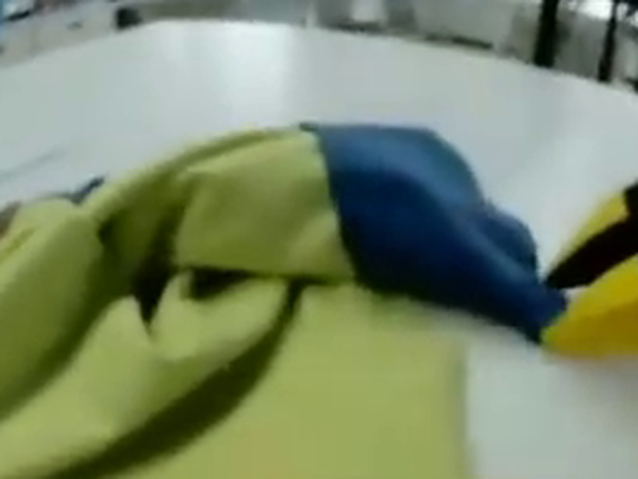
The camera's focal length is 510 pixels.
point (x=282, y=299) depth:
17.2 cm
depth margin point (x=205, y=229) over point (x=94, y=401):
3.7 cm
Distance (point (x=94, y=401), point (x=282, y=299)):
7.2 cm
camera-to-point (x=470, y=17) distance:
390.0 cm
